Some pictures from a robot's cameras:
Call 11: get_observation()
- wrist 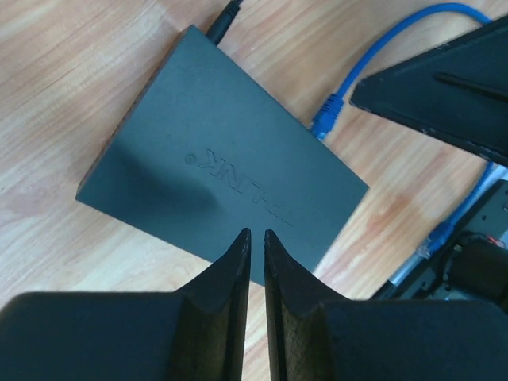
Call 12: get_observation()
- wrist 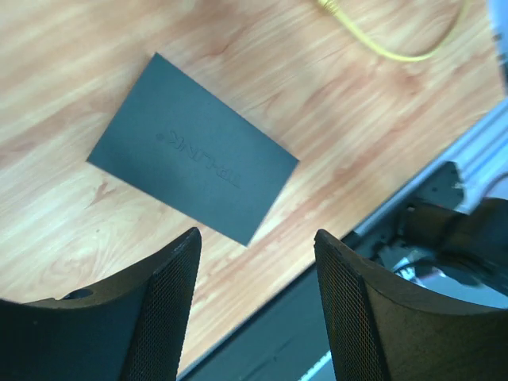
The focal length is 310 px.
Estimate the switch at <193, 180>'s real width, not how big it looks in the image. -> ~98mm
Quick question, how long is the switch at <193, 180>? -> ~155mm
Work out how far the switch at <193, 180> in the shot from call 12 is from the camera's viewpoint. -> ~266mm
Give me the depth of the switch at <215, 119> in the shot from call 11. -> ~160mm
